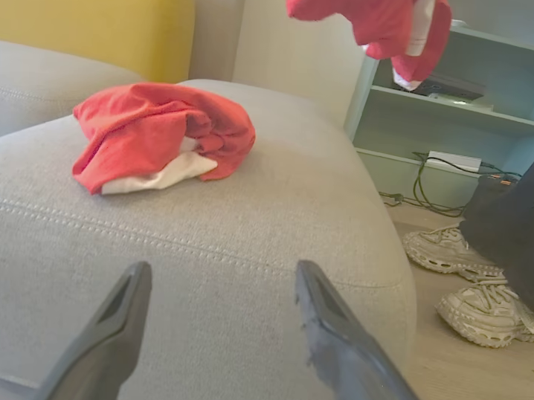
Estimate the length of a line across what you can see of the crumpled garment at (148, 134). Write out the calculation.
Actual span ≈ 17.2 cm
Edge pixels: (89, 142), (250, 122)
Apparent span = √((250 − 89)² + (142 − 122)²) = 162 px
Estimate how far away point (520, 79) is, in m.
1.427
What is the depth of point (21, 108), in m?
0.743
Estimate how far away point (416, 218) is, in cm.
142.8
